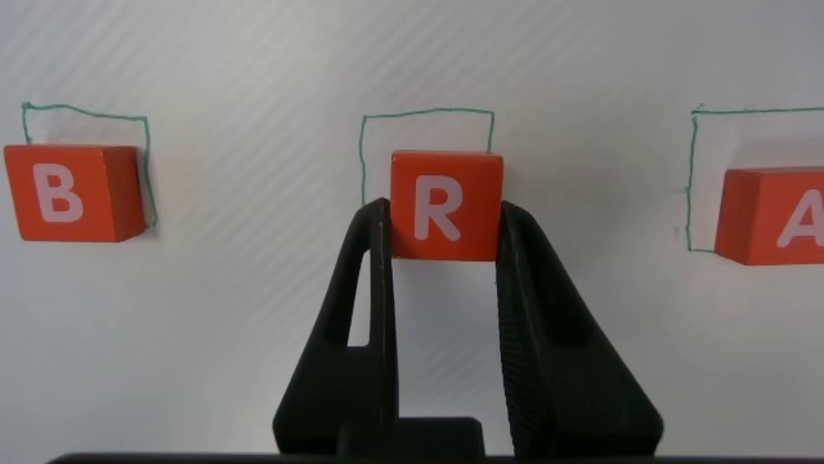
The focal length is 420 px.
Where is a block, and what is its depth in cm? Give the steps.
Pixel: (778, 215)
Edge pixels: (769, 168), (769, 264)
Size in pixels = 264 - 168 = 96 px
True size ≈ 3.0 cm
Distance from the camera = focal length * true size / size in pixels = 420 * 3.0 / 96 = 13.1 cm
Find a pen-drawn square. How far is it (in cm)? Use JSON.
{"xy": [428, 135], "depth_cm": 13.3}
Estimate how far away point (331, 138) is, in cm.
13.4
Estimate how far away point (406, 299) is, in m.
0.146
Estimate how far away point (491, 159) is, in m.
0.113
